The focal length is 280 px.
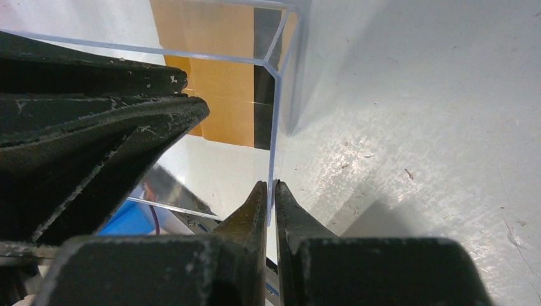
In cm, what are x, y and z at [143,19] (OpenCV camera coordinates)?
(-9.5, -10.0, 20.1)

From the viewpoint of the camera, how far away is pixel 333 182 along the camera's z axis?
18.4 centimetres

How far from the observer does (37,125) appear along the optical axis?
0.070 meters

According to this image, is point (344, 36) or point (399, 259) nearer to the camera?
point (399, 259)

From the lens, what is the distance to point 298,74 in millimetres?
149

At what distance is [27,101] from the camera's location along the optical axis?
2.78 inches

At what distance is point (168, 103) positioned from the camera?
4.18 inches

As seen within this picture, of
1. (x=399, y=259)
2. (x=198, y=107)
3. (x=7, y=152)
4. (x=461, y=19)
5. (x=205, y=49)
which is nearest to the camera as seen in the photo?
(x=399, y=259)

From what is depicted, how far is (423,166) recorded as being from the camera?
5.31 inches

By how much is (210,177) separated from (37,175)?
225mm

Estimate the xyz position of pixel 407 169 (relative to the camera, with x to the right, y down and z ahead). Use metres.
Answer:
(0.070, 0.008, 0.142)

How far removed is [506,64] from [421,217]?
0.301 feet

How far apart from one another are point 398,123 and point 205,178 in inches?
9.25

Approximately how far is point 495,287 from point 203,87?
0.196m

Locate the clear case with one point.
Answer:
[287,76]

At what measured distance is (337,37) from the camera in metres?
0.123

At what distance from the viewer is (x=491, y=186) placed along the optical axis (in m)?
0.120

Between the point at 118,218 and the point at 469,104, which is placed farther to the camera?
the point at 118,218
